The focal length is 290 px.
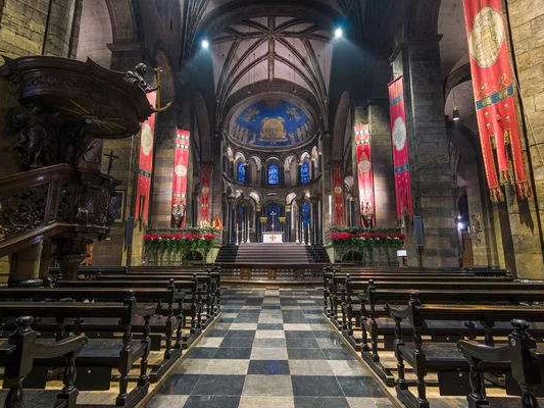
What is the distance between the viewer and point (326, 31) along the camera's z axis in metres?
18.4

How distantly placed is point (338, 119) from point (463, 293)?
783 inches

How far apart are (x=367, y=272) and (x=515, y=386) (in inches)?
134

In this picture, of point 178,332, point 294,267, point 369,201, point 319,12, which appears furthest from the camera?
point 319,12

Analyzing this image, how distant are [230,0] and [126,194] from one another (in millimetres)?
14069

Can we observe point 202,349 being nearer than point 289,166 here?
Yes

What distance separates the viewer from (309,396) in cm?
251

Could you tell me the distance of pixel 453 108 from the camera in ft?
53.0

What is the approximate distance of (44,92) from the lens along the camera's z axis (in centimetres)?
404

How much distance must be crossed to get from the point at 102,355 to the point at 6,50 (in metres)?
5.03

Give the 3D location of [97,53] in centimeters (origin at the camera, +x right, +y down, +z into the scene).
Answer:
(-693, -598, 1141)

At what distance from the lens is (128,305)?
6.72ft

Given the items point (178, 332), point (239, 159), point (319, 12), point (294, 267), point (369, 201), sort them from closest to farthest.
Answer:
1. point (178, 332)
2. point (294, 267)
3. point (369, 201)
4. point (319, 12)
5. point (239, 159)

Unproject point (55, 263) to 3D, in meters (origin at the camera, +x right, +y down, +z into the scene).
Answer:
(-5.99, 1.65, 7.94)

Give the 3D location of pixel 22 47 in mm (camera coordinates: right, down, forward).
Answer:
(-4009, -2522, 4610)

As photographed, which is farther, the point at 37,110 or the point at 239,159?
the point at 239,159

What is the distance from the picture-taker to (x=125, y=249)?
338 inches

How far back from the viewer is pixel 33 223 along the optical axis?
3.63 metres

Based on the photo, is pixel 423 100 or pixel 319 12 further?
pixel 319 12

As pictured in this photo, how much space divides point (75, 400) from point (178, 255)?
34.3ft

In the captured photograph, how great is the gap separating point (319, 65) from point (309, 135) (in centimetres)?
872

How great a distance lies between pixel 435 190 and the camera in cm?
888

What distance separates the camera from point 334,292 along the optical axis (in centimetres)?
523
